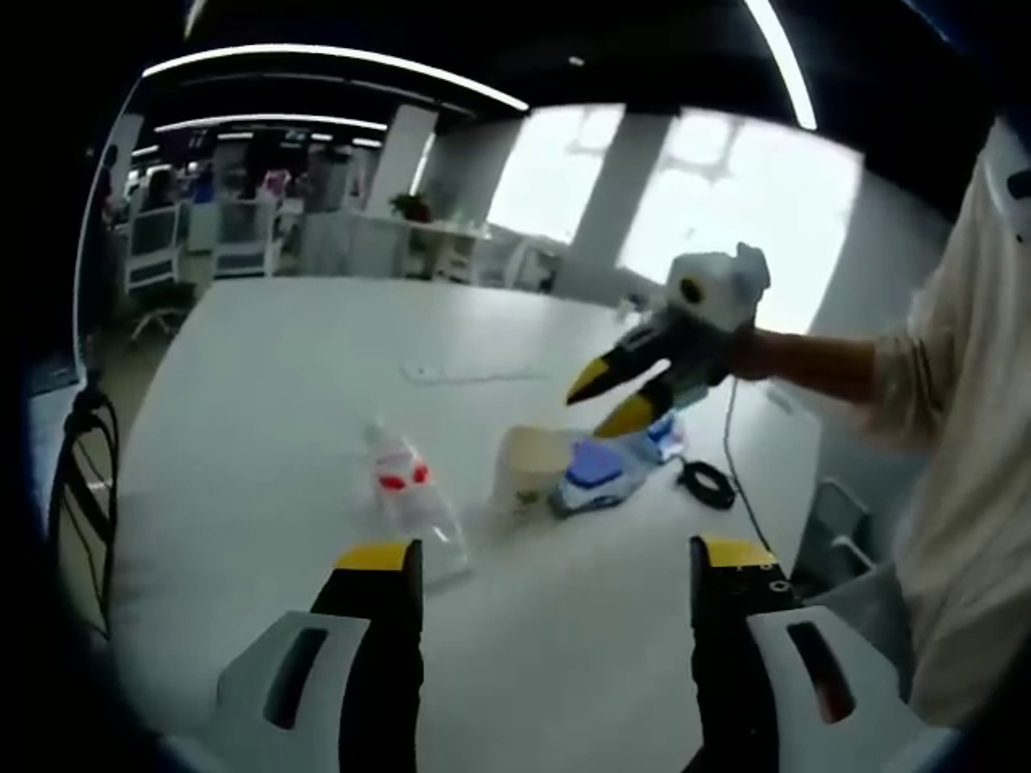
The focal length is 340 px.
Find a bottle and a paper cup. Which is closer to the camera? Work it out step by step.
Bottle: pixel (416, 511), depth ≈ 25.4 cm
Paper cup: pixel (535, 454), depth ≈ 31.6 cm
Depths: 25.4 < 31.6
Closer: bottle
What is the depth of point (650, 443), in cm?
52.5
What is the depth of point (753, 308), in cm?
23.0
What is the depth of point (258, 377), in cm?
35.9
